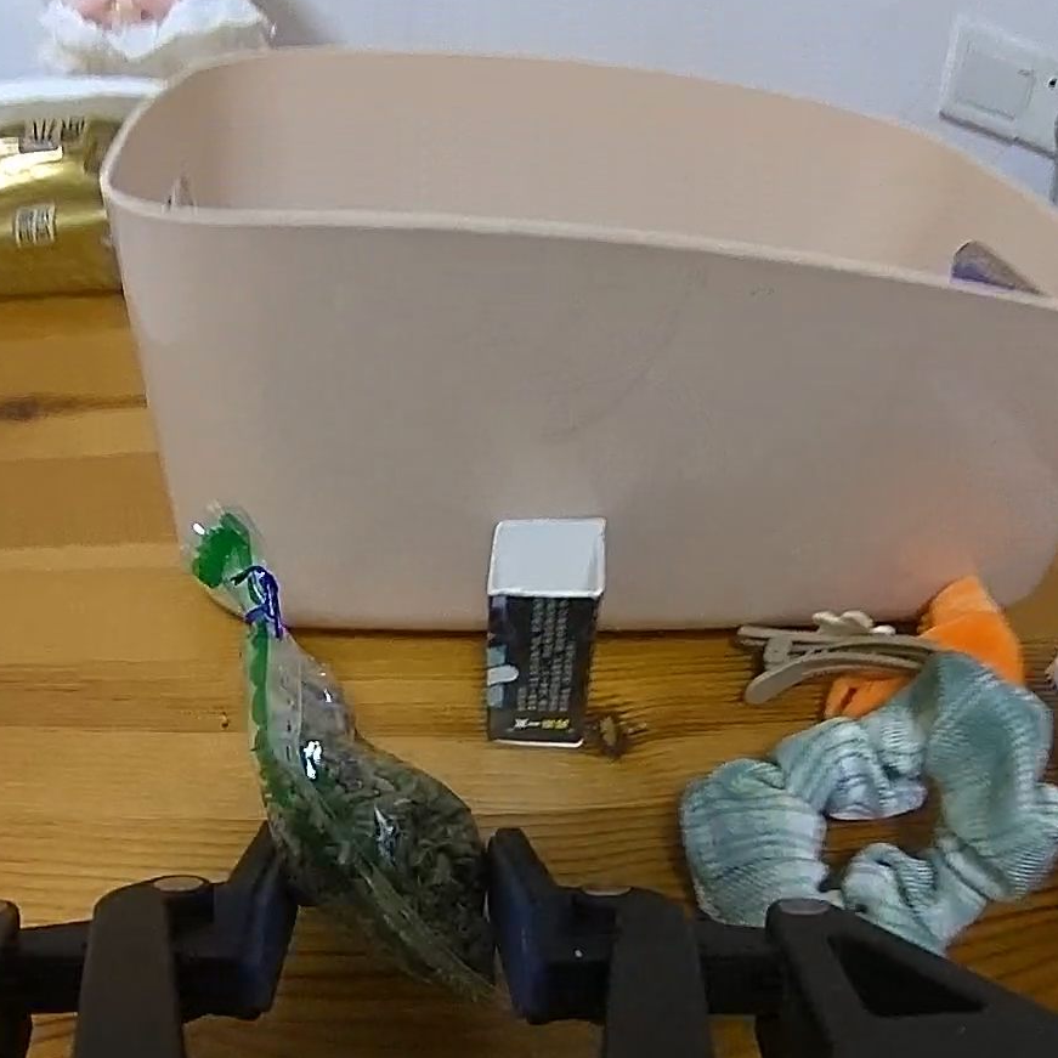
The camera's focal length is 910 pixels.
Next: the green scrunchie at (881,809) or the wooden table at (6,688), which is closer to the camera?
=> the green scrunchie
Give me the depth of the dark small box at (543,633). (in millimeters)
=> 187 mm
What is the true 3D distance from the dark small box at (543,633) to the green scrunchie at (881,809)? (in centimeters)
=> 8.8 cm
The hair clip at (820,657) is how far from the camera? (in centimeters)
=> 21.2 cm
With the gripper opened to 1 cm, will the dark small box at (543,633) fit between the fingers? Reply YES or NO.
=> NO
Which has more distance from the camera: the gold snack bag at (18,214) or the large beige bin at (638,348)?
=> the gold snack bag
